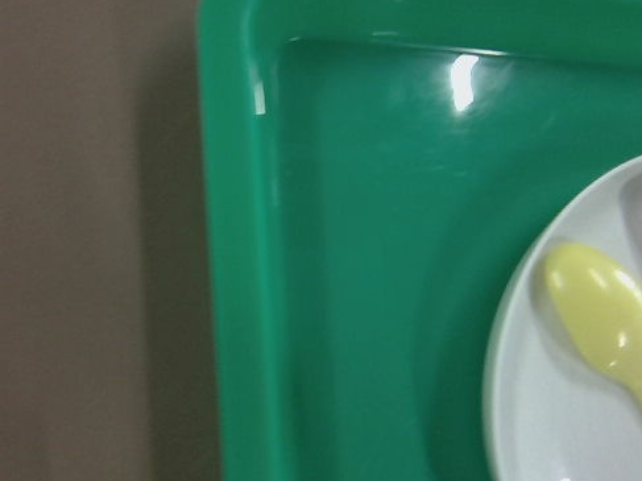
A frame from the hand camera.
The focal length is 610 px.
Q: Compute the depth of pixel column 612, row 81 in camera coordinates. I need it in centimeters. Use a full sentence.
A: The z-distance from the camera to pixel column 612, row 81 is 23.4 centimeters.
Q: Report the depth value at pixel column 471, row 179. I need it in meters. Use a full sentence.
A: The camera is separated from pixel column 471, row 179 by 0.215 meters.
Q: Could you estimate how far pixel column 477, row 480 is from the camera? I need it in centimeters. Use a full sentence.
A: Measured from the camera, pixel column 477, row 480 is 20.7 centimeters away.
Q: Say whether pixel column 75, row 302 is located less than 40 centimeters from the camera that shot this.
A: Yes
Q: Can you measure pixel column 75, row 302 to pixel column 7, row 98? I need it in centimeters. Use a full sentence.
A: The Euclidean distance from pixel column 75, row 302 to pixel column 7, row 98 measures 6.4 centimeters.
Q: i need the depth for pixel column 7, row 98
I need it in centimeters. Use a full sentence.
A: Looking through the camera, pixel column 7, row 98 is about 18.0 centimeters away.
